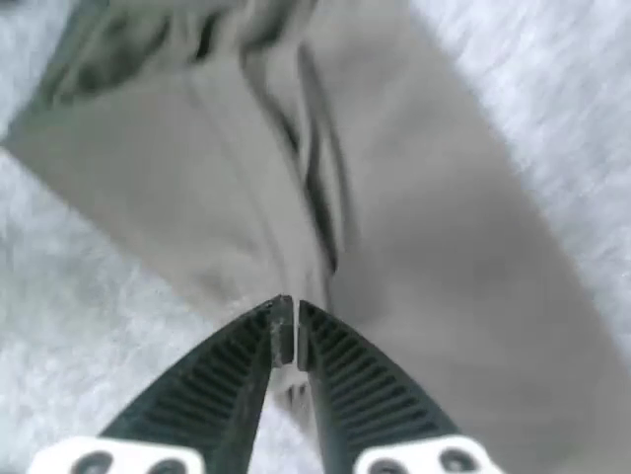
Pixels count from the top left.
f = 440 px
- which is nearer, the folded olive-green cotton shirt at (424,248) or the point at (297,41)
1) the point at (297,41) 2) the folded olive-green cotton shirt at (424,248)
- 1) the point at (297,41)
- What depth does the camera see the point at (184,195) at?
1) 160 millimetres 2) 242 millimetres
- 1) 160 millimetres
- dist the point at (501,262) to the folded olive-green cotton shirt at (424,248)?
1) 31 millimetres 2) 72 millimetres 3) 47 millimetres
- 1) 31 millimetres
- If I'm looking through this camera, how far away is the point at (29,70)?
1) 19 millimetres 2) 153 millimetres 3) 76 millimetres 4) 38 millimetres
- 2) 153 millimetres
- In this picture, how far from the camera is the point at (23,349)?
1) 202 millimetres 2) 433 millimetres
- 1) 202 millimetres
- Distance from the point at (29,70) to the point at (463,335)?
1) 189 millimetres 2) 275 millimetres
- 1) 189 millimetres
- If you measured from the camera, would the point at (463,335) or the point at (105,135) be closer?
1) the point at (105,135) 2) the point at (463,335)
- 1) the point at (105,135)
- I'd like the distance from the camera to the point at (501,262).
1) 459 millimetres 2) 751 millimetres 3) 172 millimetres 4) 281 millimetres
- 3) 172 millimetres
